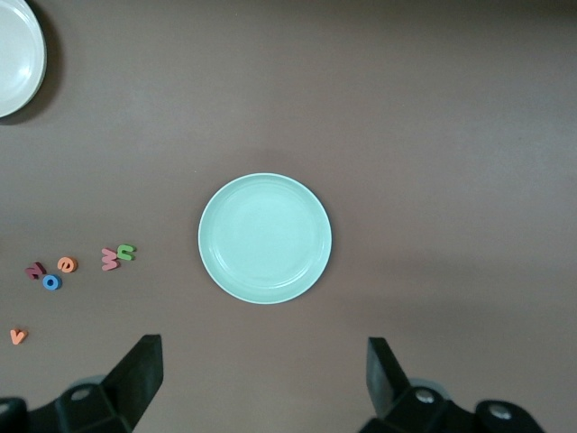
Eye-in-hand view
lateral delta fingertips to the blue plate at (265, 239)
25 mm to the left
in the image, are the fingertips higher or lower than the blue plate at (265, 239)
lower
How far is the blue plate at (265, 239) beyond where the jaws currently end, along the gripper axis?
377 mm
